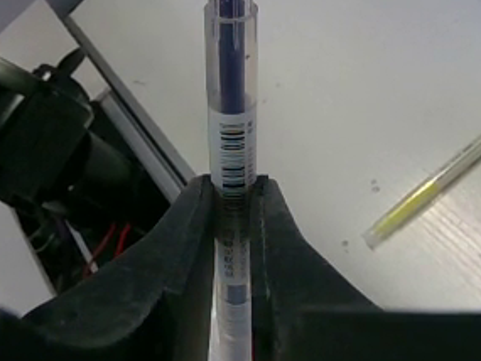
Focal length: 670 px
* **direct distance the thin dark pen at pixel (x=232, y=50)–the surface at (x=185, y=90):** 0.41 meters
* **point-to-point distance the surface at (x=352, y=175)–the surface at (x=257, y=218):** 0.31 meters
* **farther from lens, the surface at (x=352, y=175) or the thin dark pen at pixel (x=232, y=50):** the surface at (x=352, y=175)
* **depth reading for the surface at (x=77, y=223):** 0.49 meters
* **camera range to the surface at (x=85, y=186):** 0.45 meters
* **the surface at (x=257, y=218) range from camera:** 0.12 meters
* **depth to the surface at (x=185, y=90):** 0.53 meters
